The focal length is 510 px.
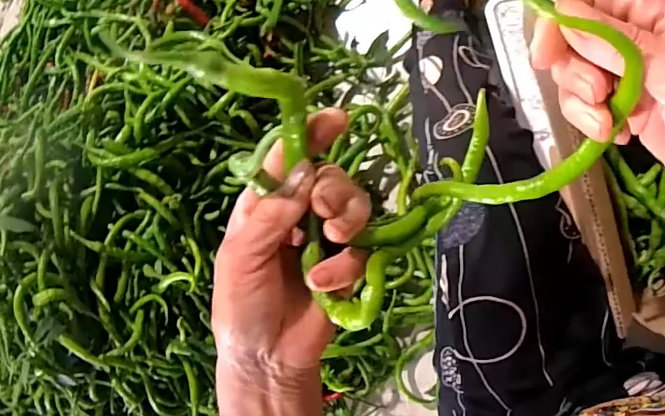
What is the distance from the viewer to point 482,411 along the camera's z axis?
395 mm

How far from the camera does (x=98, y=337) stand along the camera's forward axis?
0.65m

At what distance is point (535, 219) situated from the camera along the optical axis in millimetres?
371

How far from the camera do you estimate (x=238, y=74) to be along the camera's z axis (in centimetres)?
22.1

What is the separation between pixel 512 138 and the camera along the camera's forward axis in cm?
36.3

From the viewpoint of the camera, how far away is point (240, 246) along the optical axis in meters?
0.26

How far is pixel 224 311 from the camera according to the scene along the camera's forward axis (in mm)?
262

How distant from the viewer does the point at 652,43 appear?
16.1 cm

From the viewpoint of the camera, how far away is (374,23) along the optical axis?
0.77 metres
